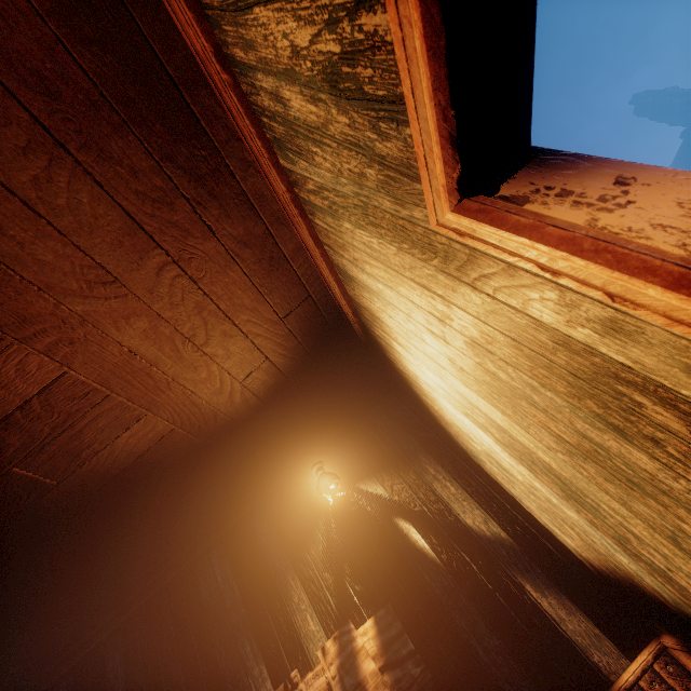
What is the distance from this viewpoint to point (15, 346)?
205 cm

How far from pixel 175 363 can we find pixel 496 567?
10.4ft

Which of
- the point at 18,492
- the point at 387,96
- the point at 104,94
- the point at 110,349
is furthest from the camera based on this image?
the point at 18,492

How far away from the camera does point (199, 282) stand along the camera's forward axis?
2.46 metres

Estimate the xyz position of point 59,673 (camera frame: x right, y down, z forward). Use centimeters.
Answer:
(-306, 351, 370)

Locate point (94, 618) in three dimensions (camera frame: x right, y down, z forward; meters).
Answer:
(-2.74, 2.98, 3.77)

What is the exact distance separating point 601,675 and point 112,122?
4.62 m

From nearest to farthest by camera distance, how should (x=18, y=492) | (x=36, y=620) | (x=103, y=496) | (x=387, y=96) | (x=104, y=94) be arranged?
(x=387, y=96) → (x=104, y=94) → (x=18, y=492) → (x=103, y=496) → (x=36, y=620)

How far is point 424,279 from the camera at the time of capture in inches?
64.0

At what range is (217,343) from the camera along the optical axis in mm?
2811

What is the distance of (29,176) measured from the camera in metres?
1.71

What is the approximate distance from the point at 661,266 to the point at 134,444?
3.38 m

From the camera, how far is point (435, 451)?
3709mm

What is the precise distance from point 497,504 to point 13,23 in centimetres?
438

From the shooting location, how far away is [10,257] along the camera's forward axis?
1.83 metres

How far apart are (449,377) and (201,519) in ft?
10.9

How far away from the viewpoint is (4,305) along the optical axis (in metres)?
1.93

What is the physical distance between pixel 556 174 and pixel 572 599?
326 cm

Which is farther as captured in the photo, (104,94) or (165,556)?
(165,556)

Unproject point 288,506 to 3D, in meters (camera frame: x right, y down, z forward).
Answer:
(-0.65, 1.84, 3.94)

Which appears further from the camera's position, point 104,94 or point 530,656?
point 530,656

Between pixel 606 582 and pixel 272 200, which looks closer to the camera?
pixel 272 200

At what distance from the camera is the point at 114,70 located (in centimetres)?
169
